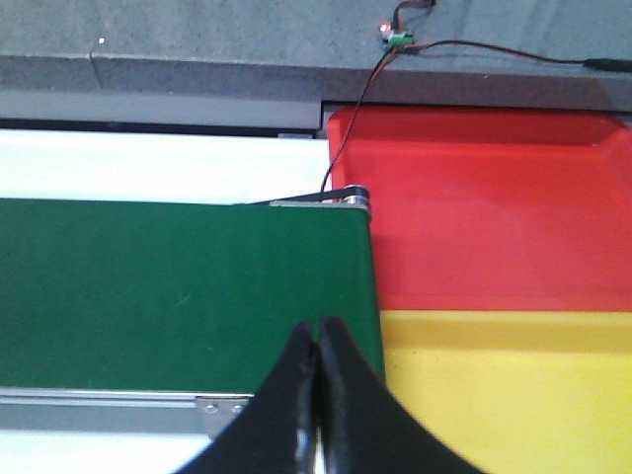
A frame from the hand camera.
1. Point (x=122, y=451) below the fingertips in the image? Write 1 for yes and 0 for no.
1
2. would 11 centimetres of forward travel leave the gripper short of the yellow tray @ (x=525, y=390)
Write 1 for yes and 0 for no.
1
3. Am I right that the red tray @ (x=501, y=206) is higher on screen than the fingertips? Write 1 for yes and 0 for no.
1
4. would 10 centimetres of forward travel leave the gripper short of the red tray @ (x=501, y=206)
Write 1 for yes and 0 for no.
1
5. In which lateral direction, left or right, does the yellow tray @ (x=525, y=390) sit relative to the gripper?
Right
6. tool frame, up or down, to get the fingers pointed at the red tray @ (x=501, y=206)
Down
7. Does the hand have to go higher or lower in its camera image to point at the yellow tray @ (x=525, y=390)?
Down
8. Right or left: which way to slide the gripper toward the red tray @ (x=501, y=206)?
Right
